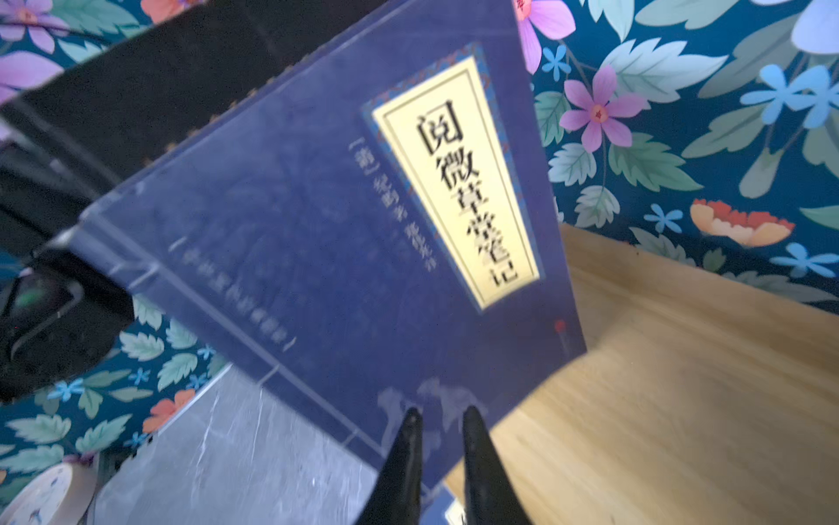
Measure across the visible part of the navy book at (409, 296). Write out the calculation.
Actual size ≈ 18.4 cm
Endpoints: (264, 86), (496, 422)
Size in pixels = √((496 − 264)² + (422 − 86)²) = 408 px
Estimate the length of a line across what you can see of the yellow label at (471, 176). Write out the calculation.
Actual size ≈ 9.2 cm
Endpoints: (420, 83), (530, 281)
Size in pixels = √((530 − 420)² + (281 − 83)²) = 227 px
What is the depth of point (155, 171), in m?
0.076
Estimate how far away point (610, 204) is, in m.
0.322
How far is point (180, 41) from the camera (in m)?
0.093
